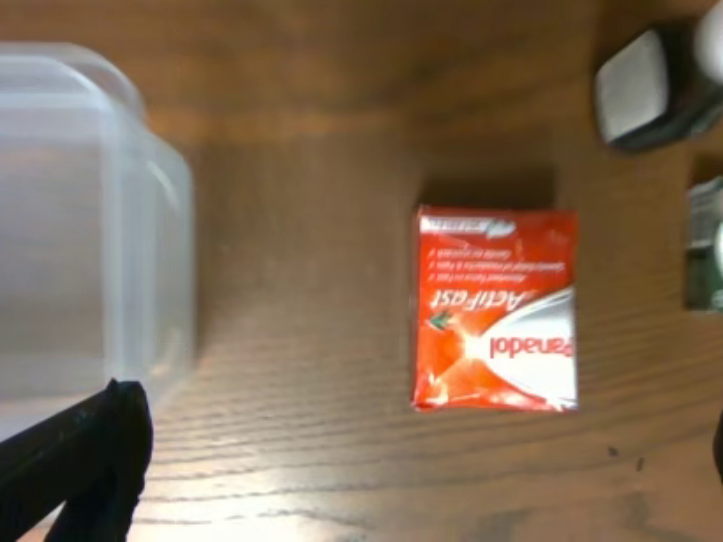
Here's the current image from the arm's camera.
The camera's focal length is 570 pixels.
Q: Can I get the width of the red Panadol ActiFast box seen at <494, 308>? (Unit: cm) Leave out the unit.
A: 6.6
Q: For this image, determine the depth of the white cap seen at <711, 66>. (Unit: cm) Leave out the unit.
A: 19.6
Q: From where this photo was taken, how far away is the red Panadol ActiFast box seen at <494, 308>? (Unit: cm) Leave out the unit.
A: 24.0
